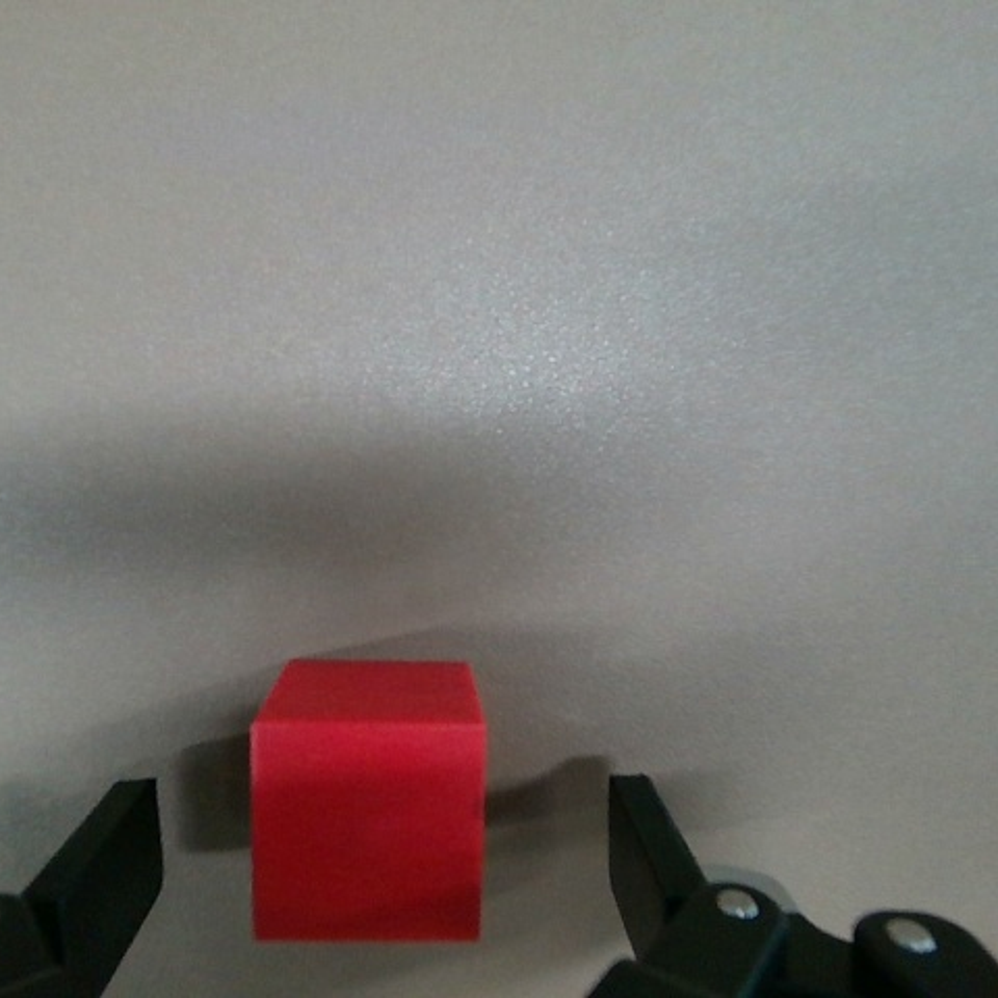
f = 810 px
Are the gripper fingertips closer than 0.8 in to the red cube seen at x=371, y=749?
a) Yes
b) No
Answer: b
